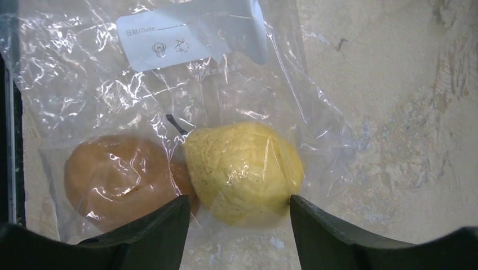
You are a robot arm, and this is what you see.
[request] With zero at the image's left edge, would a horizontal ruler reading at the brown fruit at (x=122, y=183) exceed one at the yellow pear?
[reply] no
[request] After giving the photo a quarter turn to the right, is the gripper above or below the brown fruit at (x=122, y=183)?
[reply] below
